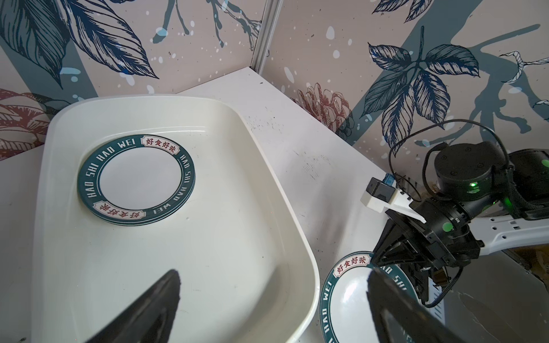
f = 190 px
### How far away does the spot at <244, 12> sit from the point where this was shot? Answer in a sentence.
I'd say 0.610 meters.

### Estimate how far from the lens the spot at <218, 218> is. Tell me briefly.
Looks like 0.392 meters.

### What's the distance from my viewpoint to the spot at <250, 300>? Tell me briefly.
Close to 0.332 meters.

